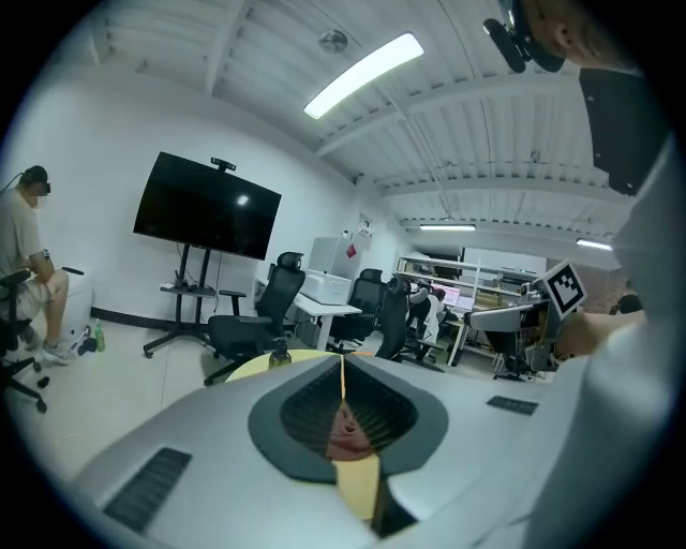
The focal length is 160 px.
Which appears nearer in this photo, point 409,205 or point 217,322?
point 217,322

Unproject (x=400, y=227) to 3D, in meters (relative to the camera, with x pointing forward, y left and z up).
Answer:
(5.599, -1.933, 1.581)

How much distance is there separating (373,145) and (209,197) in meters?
2.849

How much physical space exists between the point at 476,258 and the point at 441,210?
2.478 meters

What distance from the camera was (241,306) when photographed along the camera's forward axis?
2.194 metres

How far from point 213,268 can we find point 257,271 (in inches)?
26.19

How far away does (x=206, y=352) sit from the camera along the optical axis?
138.0 centimetres

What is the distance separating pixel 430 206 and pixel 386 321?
4.279 meters

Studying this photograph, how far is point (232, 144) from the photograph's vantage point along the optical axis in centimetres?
171.8

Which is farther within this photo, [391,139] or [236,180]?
[391,139]

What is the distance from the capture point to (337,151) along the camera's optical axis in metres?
2.982

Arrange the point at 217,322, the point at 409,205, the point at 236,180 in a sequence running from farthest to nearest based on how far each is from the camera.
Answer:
the point at 409,205 > the point at 236,180 > the point at 217,322

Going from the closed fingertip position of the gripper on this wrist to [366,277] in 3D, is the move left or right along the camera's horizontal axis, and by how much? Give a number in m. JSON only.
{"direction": "right", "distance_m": 0.307}

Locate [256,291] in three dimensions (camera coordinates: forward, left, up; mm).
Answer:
(2362, 1463, -327)

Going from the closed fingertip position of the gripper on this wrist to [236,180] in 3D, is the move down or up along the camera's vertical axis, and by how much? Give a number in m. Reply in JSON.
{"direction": "up", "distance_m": 1.119}

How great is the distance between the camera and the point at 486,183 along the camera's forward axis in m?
2.339

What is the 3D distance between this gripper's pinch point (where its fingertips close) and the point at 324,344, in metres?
1.757

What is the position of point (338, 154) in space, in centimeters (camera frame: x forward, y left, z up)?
(308.1, 20.9, 256.8)

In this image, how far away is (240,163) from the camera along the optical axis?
1.892 metres

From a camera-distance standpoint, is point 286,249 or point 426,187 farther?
point 426,187

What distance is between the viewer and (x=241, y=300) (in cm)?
218.9

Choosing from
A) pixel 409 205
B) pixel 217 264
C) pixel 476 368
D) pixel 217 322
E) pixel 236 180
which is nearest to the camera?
pixel 217 322

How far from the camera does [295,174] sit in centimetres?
259.9

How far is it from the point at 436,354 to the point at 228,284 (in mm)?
4663

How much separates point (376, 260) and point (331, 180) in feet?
8.130

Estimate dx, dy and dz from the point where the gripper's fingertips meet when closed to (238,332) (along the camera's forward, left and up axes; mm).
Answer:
(1050, 938, -477)

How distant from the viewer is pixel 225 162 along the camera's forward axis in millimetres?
1426
